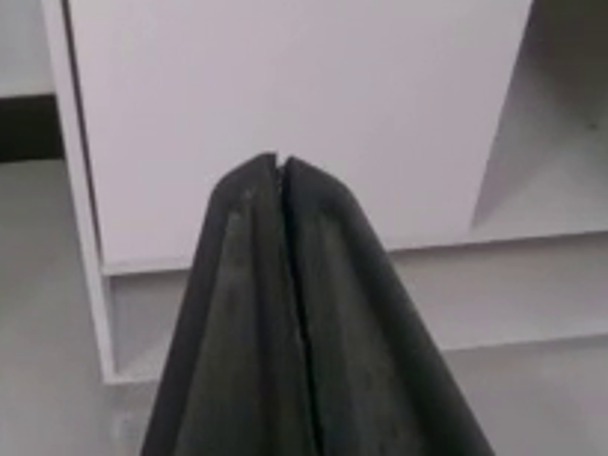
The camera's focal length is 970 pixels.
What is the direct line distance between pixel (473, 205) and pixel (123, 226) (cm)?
roughly 19.9 cm
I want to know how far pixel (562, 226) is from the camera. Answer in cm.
roughly 61.3 cm
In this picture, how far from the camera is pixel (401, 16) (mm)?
roughly 461 mm
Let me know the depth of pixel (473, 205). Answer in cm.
roughly 56.4 cm
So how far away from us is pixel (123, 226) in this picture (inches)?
roughly 21.6 in
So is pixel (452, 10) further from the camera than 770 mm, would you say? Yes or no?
no
